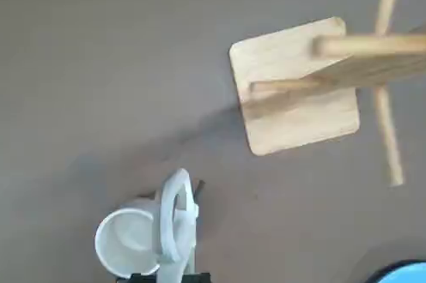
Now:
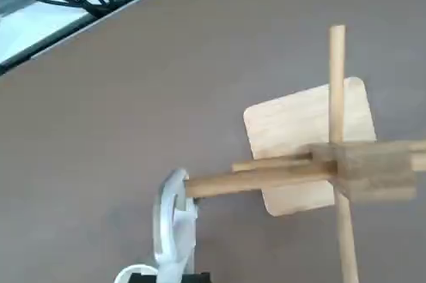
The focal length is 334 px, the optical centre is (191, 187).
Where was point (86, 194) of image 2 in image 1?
[48, 141]
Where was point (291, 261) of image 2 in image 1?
[274, 199]
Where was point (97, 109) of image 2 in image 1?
[60, 40]
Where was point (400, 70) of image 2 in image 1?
[374, 13]
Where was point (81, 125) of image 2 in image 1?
[40, 59]
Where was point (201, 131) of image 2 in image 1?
[184, 68]
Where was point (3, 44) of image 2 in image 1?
out of view
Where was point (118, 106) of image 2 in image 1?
[87, 38]
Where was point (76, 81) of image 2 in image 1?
[32, 5]
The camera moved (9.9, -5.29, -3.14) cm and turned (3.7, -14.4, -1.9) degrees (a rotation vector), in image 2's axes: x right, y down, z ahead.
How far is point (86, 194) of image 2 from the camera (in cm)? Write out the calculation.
Same point in image 1: (48, 141)
Lens distortion: small
Corrected for the turn = (48, 141) rotated by (-3.7, 14.4, 1.9) degrees = (141, 162)
Disparity in x = 141 − 86 = 55 px
Pixels from centre = 141 − 191 = -50 px
Depth = (focal length × move right − pixels from centre × move ahead) / disparity = (334 × 9.9 − (-50) × (-3.14)) / 55 = (3306.6 − 157) / 55 = 3149.6 / 55 = 57.3 cm
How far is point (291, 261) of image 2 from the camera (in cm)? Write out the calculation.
Same point in image 1: (274, 199)
Lens distortion: small
Corrected for the turn = (274, 199) rotated by (-3.7, 14.4, 1.9) degrees = (371, 228)
Disparity in x = 371 − 291 = 80 px
Pixels from centre = 371 − 191 = 180 px
Depth = (focal length × move right − pixels from centre × move ahead) / disparity = (334 × 9.9 − 180 × (-3.14)) / 80 = (3306.6 − (-565.2)) / 80 = 3871.8 / 80 = 48.4 cm
